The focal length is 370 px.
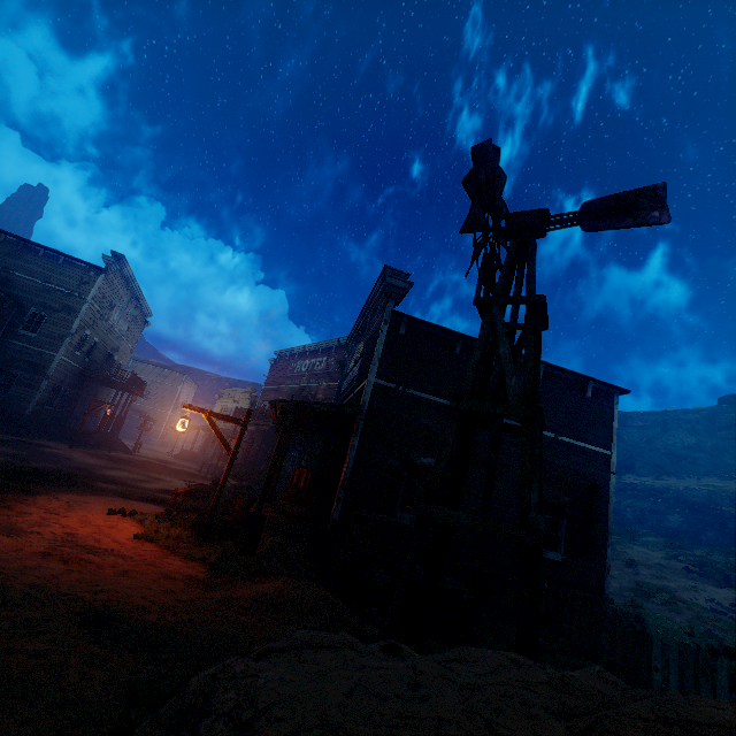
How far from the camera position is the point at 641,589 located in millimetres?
21906

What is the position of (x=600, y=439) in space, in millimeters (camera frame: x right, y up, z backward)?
(7218, -2228, -11406)

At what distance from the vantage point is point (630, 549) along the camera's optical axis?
3059cm

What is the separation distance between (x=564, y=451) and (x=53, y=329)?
28400 millimetres

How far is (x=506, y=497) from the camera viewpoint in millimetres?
10297

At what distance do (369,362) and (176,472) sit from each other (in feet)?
66.0

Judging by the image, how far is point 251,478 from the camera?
2122 cm

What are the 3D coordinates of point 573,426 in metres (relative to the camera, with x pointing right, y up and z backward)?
(6.31, -1.79, -11.31)

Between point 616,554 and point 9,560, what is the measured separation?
36366 millimetres

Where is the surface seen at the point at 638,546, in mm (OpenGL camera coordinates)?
(23366, -15429, -31750)

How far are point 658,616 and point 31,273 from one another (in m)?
38.0

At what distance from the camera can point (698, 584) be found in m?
22.8

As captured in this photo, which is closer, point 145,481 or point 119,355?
point 145,481

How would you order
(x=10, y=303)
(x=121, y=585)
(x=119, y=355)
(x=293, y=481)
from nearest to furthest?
(x=121, y=585) → (x=293, y=481) → (x=10, y=303) → (x=119, y=355)

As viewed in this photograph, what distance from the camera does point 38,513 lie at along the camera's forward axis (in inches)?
309

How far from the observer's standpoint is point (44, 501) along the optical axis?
889cm

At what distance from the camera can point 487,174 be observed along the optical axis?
6.04 meters

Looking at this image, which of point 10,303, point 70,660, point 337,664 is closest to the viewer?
point 337,664

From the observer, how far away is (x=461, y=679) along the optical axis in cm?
145

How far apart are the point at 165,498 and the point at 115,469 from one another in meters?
6.33

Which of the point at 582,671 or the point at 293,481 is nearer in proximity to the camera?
the point at 582,671

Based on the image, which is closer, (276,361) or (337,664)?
(337,664)

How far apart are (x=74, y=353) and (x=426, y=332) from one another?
82.5 feet
